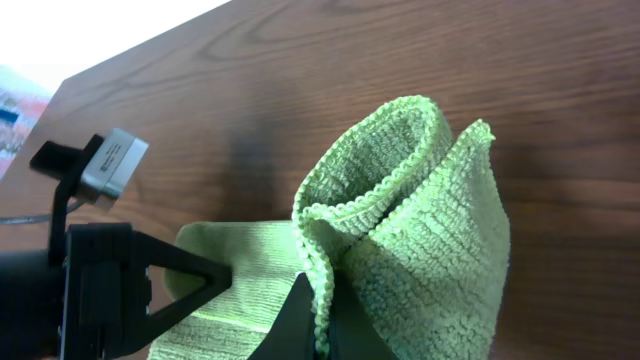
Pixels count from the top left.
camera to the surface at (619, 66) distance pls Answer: 17.8 centimetres
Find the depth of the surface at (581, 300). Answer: 14.4 centimetres
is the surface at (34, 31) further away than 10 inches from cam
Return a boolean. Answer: True
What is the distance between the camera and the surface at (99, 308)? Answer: 15.4 centimetres
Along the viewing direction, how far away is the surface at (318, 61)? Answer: 30.9 centimetres
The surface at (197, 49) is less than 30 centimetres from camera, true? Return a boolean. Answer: False
